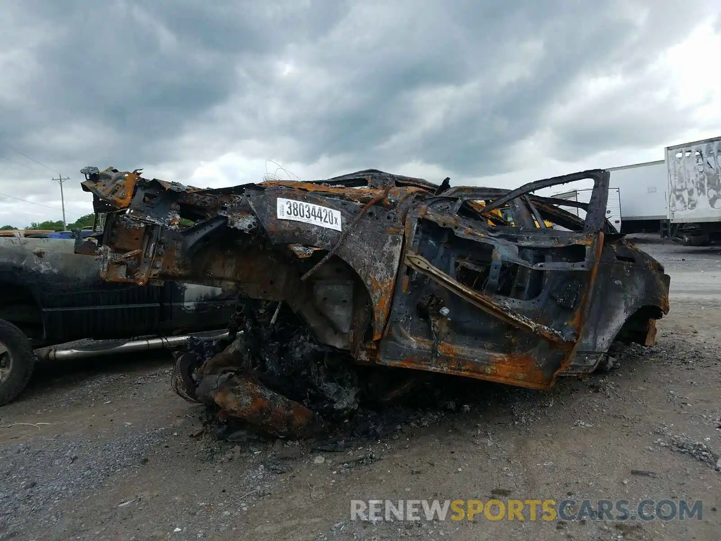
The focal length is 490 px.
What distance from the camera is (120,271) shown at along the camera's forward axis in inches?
109

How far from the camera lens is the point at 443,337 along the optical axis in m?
3.37

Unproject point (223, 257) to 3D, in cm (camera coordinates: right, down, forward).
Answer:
(-89, -8, 318)

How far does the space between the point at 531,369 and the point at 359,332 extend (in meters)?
1.28

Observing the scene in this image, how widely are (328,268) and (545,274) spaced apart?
1609 mm

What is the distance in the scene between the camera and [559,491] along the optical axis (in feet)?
9.09

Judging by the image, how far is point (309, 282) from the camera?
3.47 meters

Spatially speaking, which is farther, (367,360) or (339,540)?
(367,360)

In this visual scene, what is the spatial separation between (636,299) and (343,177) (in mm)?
2845

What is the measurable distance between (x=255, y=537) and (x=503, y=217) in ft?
11.0

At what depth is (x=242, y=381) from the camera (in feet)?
10.8

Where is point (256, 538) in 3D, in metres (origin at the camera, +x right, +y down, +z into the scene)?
(-0.52, 1.34, 2.44)

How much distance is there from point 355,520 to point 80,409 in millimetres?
3178

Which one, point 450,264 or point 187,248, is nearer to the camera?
point 187,248

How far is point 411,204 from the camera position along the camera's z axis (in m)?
3.42

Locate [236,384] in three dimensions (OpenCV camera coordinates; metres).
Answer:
(-0.83, 0.76, 3.27)

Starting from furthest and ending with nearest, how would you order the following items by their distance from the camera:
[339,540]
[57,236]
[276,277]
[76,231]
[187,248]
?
[57,236]
[76,231]
[276,277]
[187,248]
[339,540]

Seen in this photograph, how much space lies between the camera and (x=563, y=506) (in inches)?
103

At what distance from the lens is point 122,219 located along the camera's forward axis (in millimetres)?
2699

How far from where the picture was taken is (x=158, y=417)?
13.4ft

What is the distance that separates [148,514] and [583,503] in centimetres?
237

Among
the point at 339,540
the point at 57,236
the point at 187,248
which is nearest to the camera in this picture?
the point at 339,540

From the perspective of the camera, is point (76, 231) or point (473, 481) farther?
point (76, 231)
